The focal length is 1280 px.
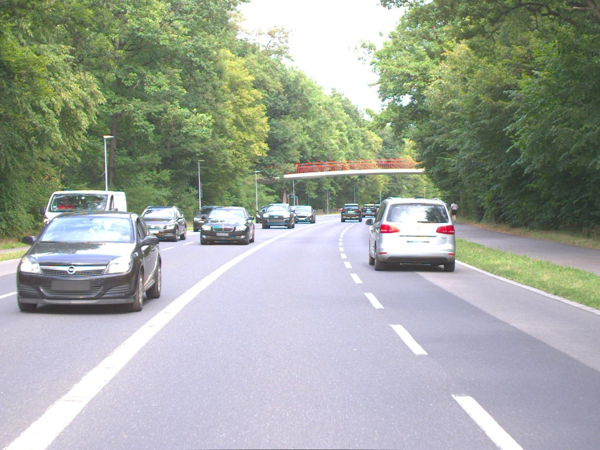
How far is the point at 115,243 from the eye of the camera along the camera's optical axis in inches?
756

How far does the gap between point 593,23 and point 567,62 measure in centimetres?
435

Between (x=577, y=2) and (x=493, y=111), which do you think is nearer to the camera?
(x=577, y=2)

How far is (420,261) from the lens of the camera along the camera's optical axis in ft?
93.5

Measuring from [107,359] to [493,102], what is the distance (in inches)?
1801

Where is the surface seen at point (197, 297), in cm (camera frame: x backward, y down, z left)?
(-2144, 119, 170)

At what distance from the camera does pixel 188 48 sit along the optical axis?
245 ft

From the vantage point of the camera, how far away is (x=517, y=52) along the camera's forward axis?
55.6 metres

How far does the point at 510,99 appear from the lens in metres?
56.8

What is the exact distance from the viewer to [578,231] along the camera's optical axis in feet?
174

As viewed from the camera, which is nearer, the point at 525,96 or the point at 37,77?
the point at 525,96

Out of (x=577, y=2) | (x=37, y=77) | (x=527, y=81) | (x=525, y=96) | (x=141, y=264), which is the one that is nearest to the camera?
(x=141, y=264)

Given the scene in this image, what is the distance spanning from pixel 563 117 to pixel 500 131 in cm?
1142

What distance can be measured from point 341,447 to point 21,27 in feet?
147

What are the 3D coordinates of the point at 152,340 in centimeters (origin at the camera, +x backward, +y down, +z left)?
(-1461, 131, 168)

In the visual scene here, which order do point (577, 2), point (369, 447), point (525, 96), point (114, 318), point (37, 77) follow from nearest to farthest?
point (369, 447) < point (114, 318) < point (577, 2) < point (525, 96) < point (37, 77)

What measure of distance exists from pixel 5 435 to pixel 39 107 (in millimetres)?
48487

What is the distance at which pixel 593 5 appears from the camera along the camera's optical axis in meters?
39.8

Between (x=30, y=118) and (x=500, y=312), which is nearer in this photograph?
(x=500, y=312)

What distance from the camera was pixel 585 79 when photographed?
4540cm

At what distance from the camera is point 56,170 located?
7191 centimetres

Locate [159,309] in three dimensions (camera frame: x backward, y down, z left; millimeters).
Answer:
(-18939, 1236, 2063)

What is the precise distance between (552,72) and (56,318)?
38.6m
